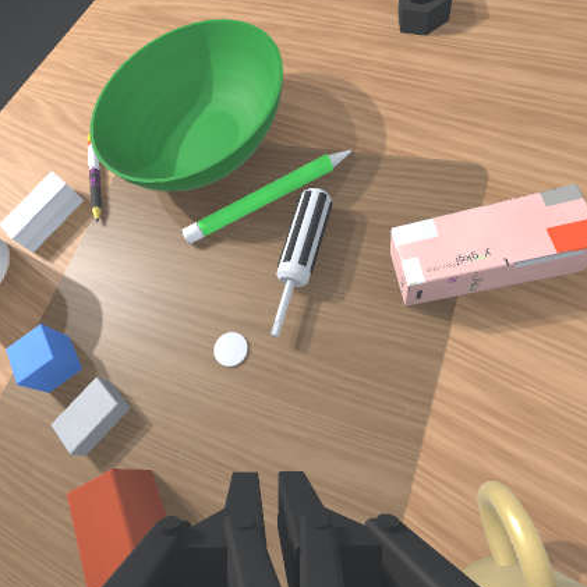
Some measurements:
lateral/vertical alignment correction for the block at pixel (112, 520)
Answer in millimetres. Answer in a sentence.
Aiming the tool tip at the block at pixel (112, 520) without moving forward requires 77 mm left and 73 mm down.
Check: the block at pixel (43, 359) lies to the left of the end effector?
yep
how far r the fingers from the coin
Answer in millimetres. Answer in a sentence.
The distance separating the coin from the fingertips is 183 mm.
